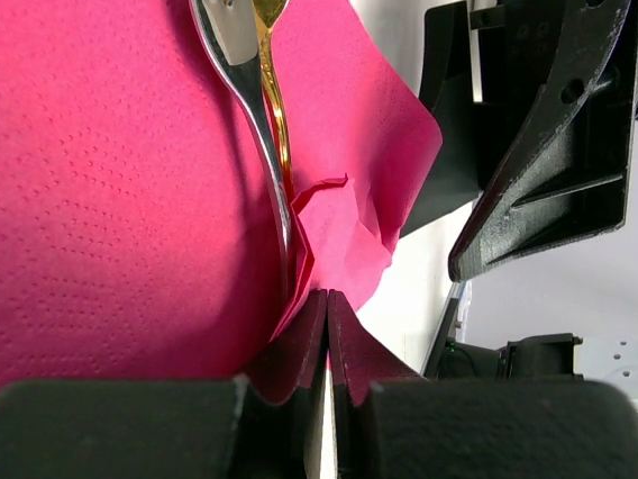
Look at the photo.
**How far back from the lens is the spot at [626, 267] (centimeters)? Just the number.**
65.0

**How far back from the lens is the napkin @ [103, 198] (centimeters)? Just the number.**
7.7

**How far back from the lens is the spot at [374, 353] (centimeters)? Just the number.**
9.1

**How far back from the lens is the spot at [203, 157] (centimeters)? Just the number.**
9.5

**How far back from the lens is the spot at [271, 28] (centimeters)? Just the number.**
10.8

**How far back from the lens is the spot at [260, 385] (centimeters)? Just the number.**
7.4

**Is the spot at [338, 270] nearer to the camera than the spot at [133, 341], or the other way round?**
spot at [133, 341]

